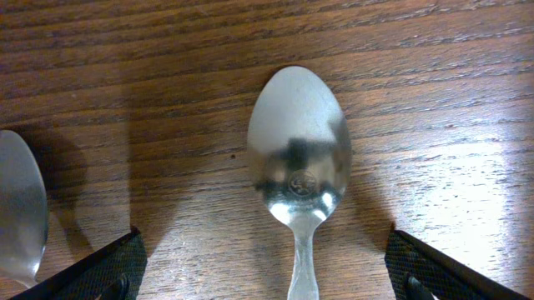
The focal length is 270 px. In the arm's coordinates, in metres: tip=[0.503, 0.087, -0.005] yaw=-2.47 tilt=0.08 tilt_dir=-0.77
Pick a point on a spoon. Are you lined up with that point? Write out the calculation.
Spoon: at (299, 151)
Going straight down, the gripper lands at: (264, 243)
Offset right in the picture ≈ 0.009 m
Offset up in the picture ≈ 0.039 m
Picture right, in the arm's axes = (cos(yaw), sin(yaw)) = (cos(-2.47), sin(-2.47)) = (-0.783, -0.622)
Picture up, in the arm's axes = (-sin(yaw), cos(yaw)) = (0.622, -0.783)
Move = offset right × picture right + offset up × picture up = 0.009 × (-0.783, -0.622) + 0.039 × (0.622, -0.783) = (0.017, -0.036) m
Goal = tip + move = (0.503, 0.087) + (0.017, -0.036) = (0.520, 0.051) m
Distance to move = √(0.017² + (-0.036)²) = 0.040 m
Lined up (within 0.02 m)? 0.040 ≥ 0.02, so no
